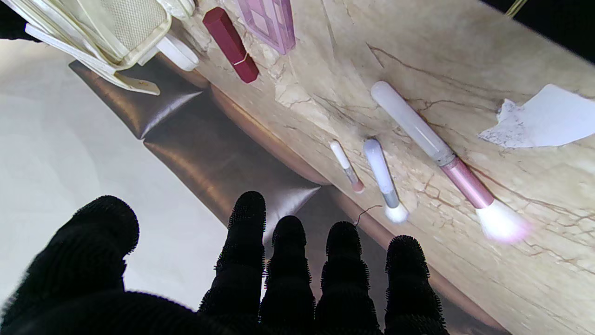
Q: Depth comparison between pixel (x=87, y=107) and pixel (x=531, y=23): which is farther?
A: That's pixel (x=87, y=107).
Q: How far apart, point to point, are the big pink-ferruled brush at pixel (x=436, y=151) and the white paper scrap at pixel (x=544, y=121)?
A: Roughly 0.06 meters in a straight line.
Q: Quick one: depth of the white paper scrap at pixel (x=544, y=121)?
A: 0.10 meters, roughly.
Q: How far apart, point to point, are pixel (x=464, y=270) and pixel (x=315, y=66)?
A: It comes to 0.34 meters.
Q: Depth reading at pixel (x=89, y=90)?
A: Its depth is about 0.67 meters.
Q: Could you check which is nearer to the camera, the big pink-ferruled brush at pixel (x=436, y=151) or pixel (x=315, y=66)?
A: Looks like the big pink-ferruled brush at pixel (x=436, y=151).
Q: How much larger is the depth of pixel (x=264, y=118) than that of pixel (x=243, y=68)?
A: It's 0.25 meters farther away.
